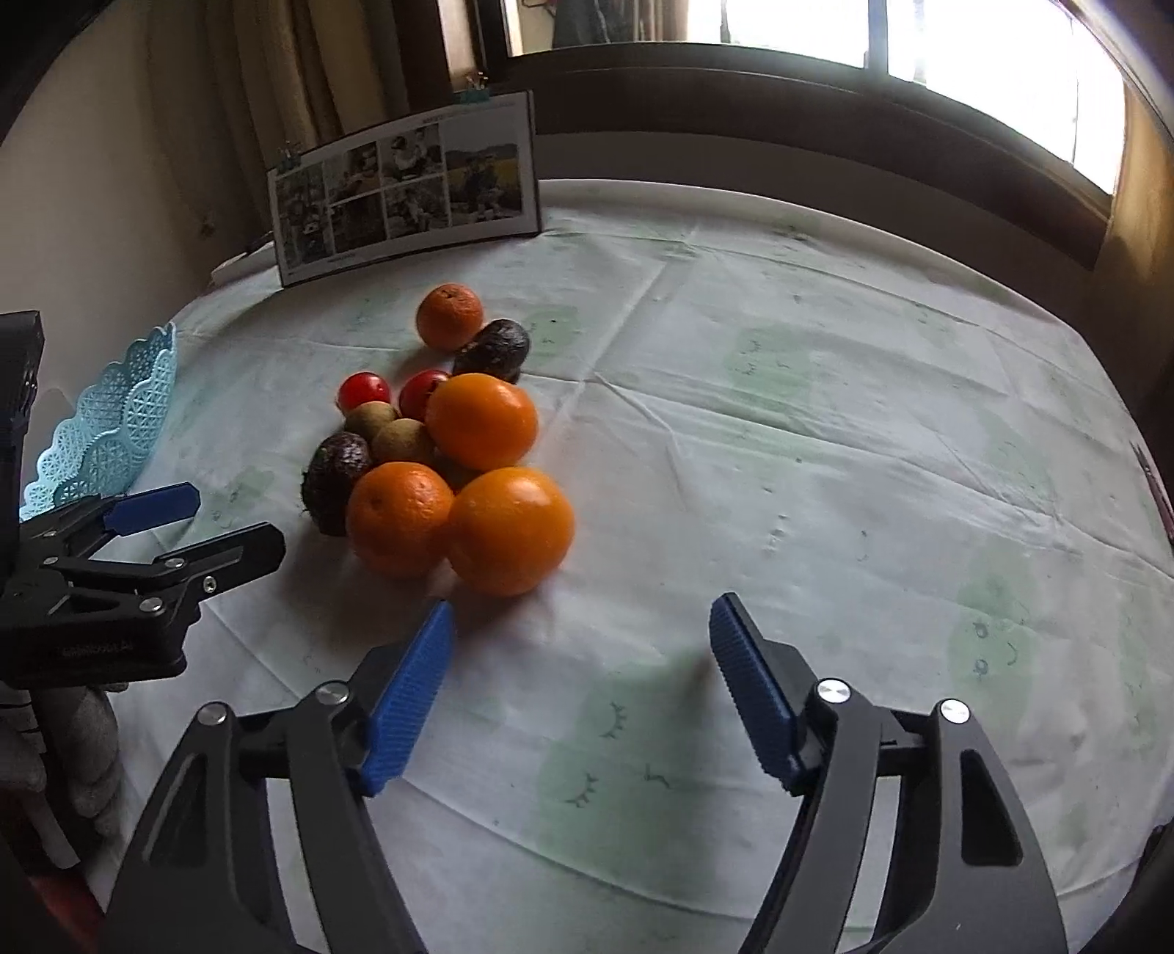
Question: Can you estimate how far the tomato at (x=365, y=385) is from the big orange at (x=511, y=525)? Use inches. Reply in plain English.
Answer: Looks like 4.9 in.

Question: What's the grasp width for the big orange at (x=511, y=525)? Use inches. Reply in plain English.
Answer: Approximately 1.4 in.

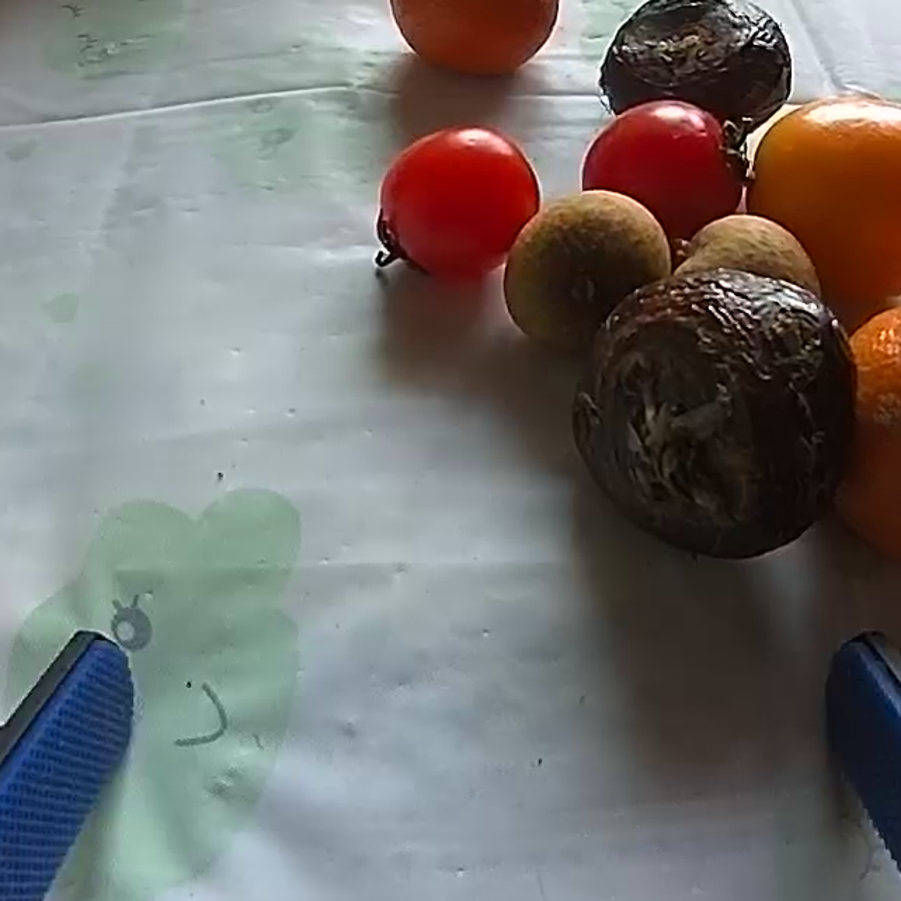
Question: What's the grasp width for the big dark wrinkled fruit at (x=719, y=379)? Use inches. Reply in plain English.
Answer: Approximately 1.4 in.

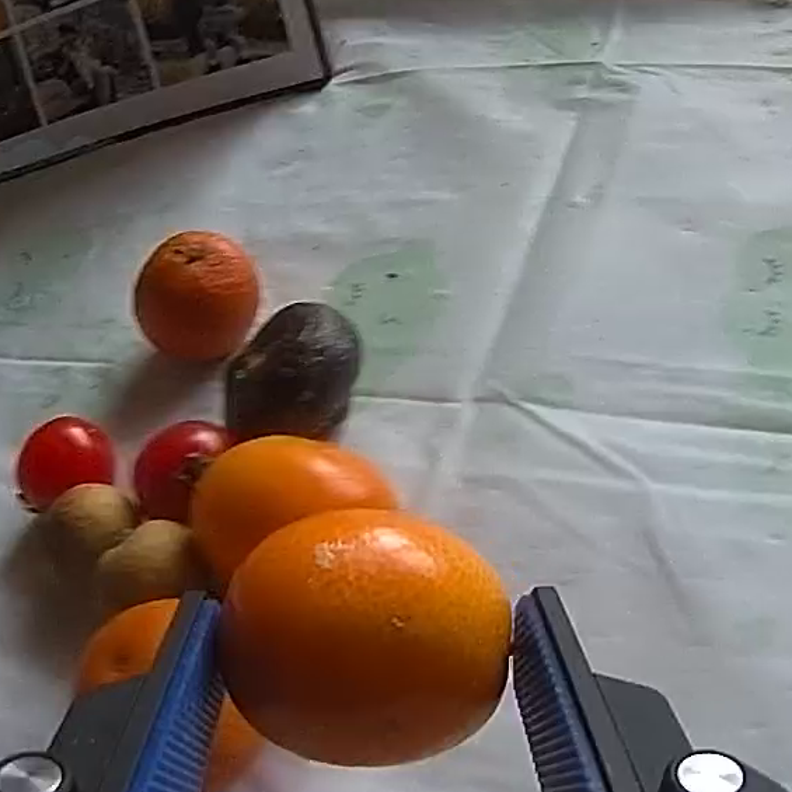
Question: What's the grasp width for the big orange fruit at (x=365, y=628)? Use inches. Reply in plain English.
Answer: Approximately 1.5 in.

